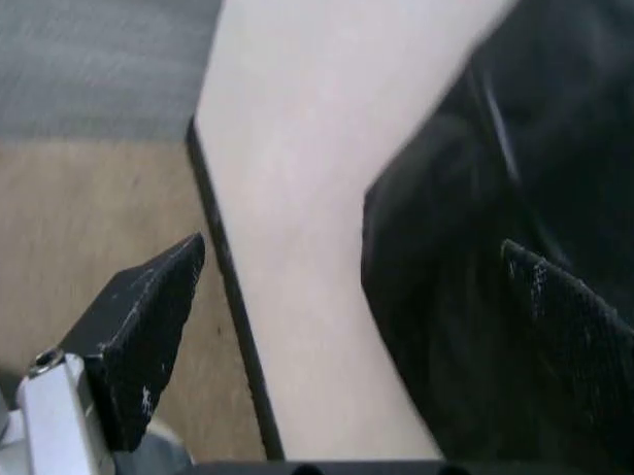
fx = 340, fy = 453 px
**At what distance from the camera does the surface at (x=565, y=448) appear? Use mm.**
Maybe 175 millimetres.

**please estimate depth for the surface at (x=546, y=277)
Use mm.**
Approximately 95 millimetres.

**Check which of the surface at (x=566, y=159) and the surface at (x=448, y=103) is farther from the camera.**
The surface at (x=448, y=103) is further away.

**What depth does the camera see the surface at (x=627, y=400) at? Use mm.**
I'd estimate 73 millimetres.

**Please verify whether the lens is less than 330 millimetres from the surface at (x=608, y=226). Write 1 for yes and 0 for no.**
1

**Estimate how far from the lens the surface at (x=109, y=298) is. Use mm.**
Its depth is about 83 millimetres.

